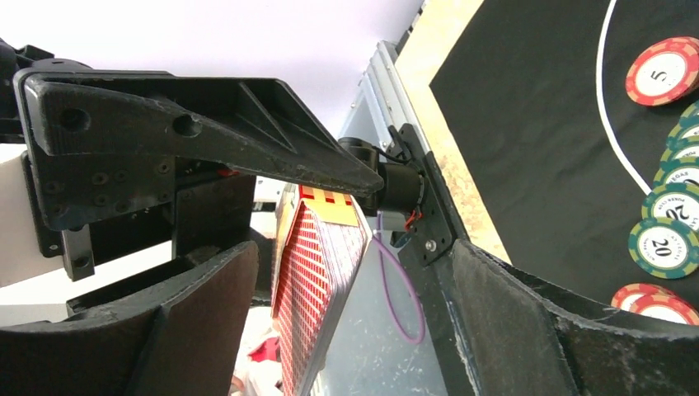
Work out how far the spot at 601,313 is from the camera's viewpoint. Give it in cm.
Roughly 7.7 centimetres.

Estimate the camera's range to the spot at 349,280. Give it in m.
Roughly 0.111 metres from the viewpoint.

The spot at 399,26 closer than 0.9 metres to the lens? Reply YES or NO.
YES

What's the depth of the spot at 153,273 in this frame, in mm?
Roughly 175 millimetres from the viewpoint.

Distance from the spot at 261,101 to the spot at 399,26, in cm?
I get 51.3 centimetres.

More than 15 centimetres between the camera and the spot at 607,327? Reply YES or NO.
NO

